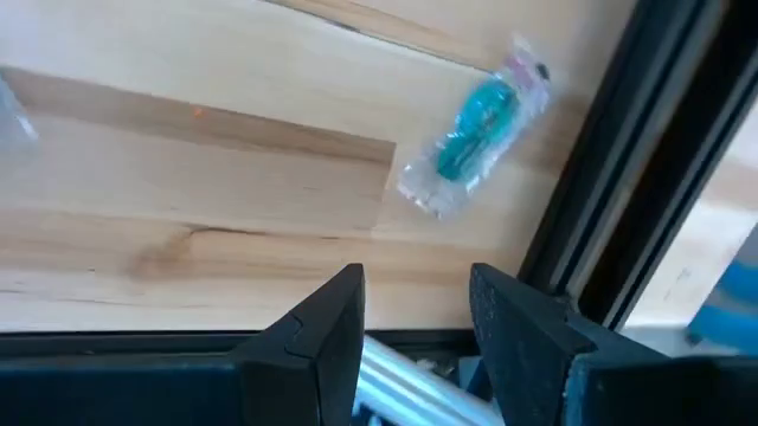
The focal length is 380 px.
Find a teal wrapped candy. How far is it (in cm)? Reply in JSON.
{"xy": [480, 124], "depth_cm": 15.7}
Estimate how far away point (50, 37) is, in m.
0.107
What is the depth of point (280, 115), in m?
0.135
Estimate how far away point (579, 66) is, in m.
0.166
